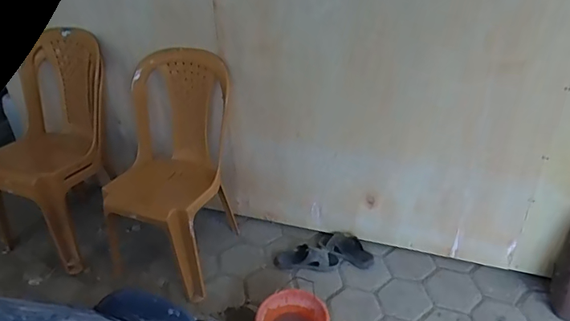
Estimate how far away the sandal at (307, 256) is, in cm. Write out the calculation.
Edge pixels: (274, 256), (341, 260)
Physical size ≈ 28.6 cm
Size in the image = sqrt((341 - 274)^2 + (260 - 256)^2) = 67 px
Focal length ≈ 450 px
Distance = focal length * physical size / size in the image = 450 * 28.6 / 67 = 192.1 cm
